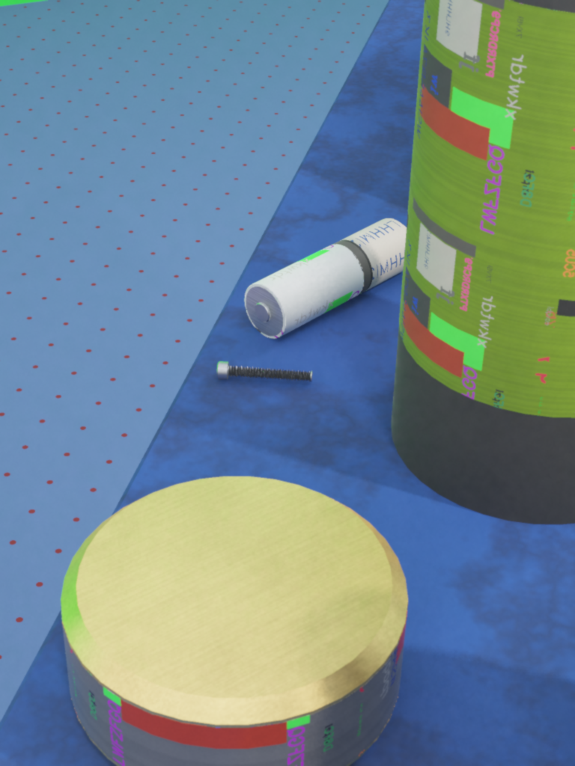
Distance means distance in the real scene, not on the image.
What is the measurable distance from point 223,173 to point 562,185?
1.938m

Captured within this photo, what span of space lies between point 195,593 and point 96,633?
0.026 m

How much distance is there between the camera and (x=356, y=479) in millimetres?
412

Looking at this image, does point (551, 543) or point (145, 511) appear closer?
point (145, 511)

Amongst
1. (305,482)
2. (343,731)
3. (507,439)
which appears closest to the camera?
(343,731)

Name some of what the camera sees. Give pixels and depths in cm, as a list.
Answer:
- battery [326, 278]: 47.5 cm
- can [234, 628]: 31.2 cm

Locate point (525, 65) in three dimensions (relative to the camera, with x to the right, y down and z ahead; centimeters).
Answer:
(5.7, -7.6, 32.0)

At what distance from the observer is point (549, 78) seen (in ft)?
1.044

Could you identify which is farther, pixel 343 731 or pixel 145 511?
pixel 145 511

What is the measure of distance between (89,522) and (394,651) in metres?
1.237

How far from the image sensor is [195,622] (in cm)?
31.3

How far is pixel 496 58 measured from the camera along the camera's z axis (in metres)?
0.323

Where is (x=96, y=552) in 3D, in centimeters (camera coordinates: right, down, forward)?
(-4.8, 4.2, 33.2)

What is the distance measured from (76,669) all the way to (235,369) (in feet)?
0.518

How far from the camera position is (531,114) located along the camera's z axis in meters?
0.325

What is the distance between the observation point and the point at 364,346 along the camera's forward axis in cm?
47.2

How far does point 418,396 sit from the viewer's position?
1.306 feet

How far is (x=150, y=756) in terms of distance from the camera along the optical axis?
12.05 inches
